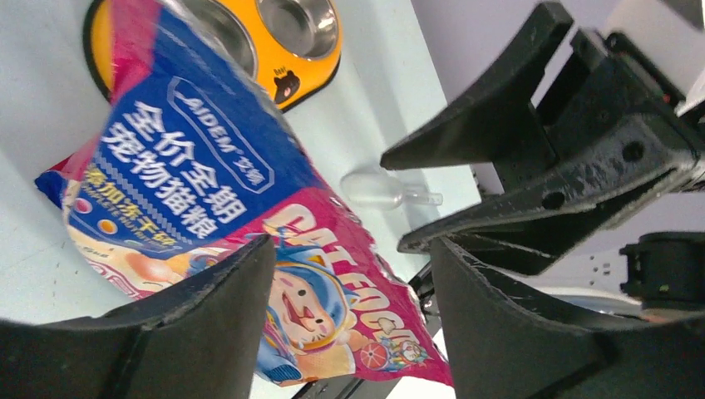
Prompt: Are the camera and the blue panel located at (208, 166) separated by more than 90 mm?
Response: Yes.

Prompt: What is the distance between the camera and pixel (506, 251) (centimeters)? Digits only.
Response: 19.1

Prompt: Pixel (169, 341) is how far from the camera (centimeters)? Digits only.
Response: 6.5

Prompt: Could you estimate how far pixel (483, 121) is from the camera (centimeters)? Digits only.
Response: 20.6

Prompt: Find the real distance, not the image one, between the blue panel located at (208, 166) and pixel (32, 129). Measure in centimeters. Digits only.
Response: 27.1

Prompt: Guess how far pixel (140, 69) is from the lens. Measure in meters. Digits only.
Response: 0.182

